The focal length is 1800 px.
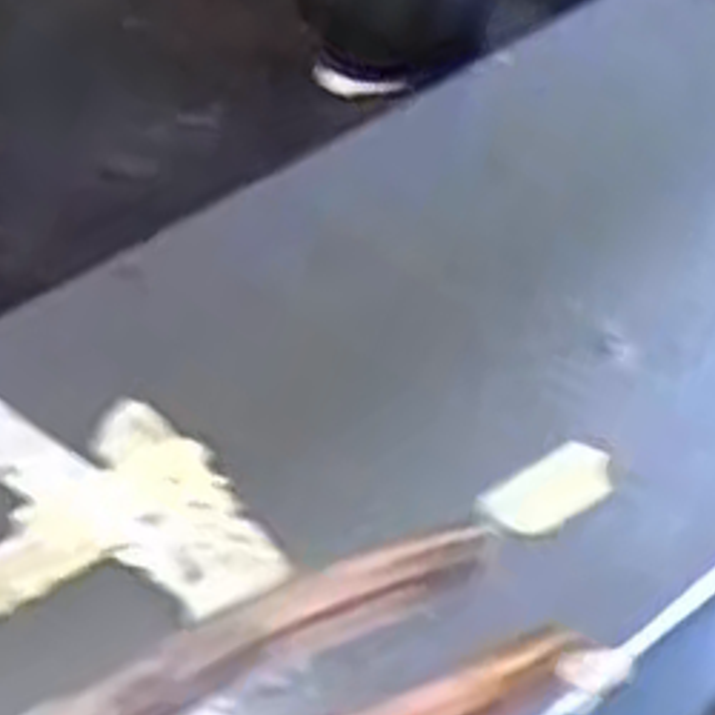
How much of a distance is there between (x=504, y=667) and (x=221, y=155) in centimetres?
28.9

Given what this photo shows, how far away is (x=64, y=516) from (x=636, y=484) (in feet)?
0.509

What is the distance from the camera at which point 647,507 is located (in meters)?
0.490

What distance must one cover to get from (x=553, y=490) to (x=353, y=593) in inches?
2.55

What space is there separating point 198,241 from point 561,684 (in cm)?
20.7

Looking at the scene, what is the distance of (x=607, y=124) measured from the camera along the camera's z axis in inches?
23.34

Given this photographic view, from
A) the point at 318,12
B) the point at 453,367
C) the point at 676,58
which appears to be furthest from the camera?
the point at 318,12

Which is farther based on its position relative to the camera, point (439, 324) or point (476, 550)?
point (439, 324)

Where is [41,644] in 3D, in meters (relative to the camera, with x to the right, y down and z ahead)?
(-0.079, 0.071, 0.459)

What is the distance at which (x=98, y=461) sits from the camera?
508 millimetres

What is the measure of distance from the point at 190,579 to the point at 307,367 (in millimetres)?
88

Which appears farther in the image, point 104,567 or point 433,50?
point 433,50

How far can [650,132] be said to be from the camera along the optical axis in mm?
595

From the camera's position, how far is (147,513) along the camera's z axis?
1.599 feet

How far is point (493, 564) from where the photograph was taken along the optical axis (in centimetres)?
47.0

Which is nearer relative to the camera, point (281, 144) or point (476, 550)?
point (476, 550)

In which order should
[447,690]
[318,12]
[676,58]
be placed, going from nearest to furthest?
[447,690] → [676,58] → [318,12]

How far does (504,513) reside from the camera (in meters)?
0.484

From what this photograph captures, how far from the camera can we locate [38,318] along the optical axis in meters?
0.564

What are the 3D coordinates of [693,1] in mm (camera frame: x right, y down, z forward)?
(127, -134, 667)

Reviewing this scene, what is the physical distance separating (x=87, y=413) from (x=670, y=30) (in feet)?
0.865

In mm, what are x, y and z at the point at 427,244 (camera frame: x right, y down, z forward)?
(22, -35, 558)

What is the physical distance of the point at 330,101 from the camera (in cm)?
69.7
